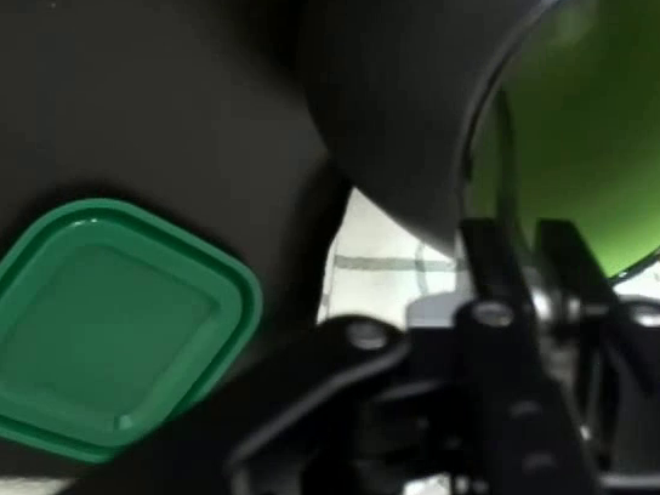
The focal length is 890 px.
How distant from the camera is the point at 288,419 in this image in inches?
4.09

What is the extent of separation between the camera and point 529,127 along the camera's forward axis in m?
0.26

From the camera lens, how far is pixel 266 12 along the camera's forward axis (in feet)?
0.88

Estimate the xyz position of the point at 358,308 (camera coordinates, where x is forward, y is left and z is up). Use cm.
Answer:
(30.8, -1.0, -2.1)

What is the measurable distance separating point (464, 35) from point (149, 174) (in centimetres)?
12.9

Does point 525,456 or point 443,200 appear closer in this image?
point 525,456

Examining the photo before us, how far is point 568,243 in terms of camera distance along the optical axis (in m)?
0.15

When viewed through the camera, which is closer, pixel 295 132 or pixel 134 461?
pixel 134 461

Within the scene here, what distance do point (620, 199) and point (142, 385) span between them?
0.17 metres

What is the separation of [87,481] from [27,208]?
19.1 cm

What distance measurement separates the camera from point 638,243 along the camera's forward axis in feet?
0.76

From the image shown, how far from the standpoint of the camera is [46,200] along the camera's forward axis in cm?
27.2

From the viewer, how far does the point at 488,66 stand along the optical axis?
0.18 m

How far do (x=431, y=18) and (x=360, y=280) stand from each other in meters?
0.13

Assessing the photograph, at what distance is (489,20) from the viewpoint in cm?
18.2

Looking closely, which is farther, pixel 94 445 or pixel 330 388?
pixel 94 445

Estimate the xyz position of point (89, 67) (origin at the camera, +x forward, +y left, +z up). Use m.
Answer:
(0.255, 0.069, 0.052)

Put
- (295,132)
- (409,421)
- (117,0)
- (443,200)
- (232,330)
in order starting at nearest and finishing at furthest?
(409,421) → (443,200) → (117,0) → (295,132) → (232,330)

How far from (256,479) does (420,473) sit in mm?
37

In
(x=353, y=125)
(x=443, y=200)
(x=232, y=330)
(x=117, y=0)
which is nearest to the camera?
(x=443, y=200)

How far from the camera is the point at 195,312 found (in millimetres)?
309

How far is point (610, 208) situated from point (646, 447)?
0.14 m

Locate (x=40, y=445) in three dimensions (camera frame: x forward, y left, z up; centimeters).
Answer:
(30.9, 9.7, -6.6)
